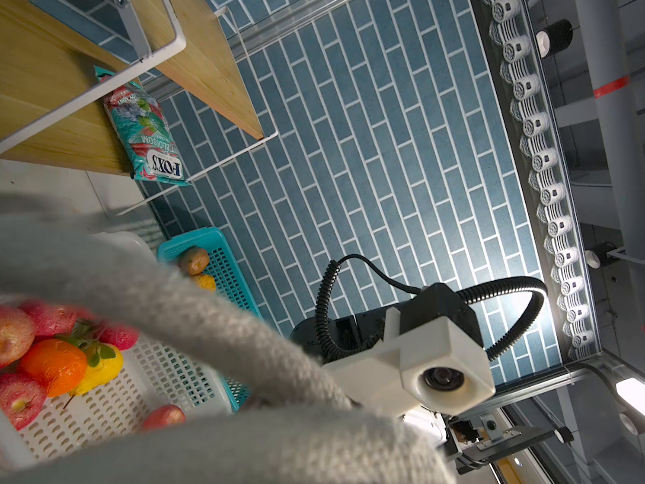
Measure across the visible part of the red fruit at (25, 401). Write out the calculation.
Real size ≈ 5.2 cm
Endpoints: (6, 374), (36, 417)
Size in the image = √((36 - 6)² + (417 - 374)²) = 52 px
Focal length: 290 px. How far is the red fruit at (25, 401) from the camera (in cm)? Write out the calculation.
Depth = focal length × real size / size in the image = 290 × 5.2 / 52 = 29.0 cm
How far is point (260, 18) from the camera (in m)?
0.63
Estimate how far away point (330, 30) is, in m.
0.66
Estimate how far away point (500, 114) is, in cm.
67.4
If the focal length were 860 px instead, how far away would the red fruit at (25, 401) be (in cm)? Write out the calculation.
Depth = focal length × real size / size in the image = 860 × 5.2 / 52 = 86.0 cm
